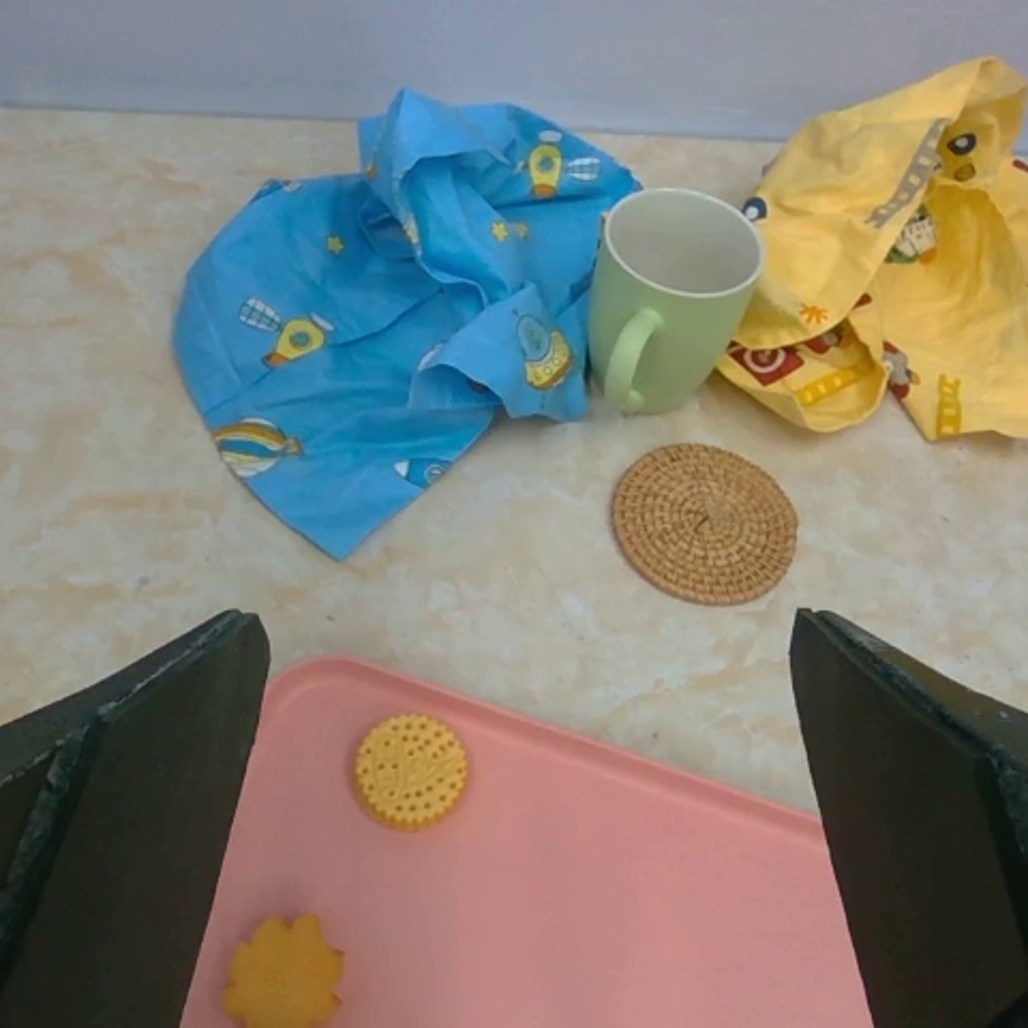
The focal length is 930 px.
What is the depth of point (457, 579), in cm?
45.4
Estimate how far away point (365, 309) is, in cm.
52.6
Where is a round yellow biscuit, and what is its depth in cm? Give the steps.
Pixel: (412, 750)
Edge pixels: (412, 714), (412, 829)
Size in the image = 829 − 714 = 115 px
Real size ≈ 4.8 cm
Distance from the camera = focal length × real size ÷ size in the image = 930 × 4.8 ÷ 115 = 38.8 cm
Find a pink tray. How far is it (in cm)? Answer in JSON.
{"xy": [613, 898], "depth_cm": 37.4}
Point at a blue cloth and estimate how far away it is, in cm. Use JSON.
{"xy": [380, 320], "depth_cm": 52.3}
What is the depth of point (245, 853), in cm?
36.8
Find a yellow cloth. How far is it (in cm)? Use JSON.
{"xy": [898, 208], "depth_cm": 52.5}
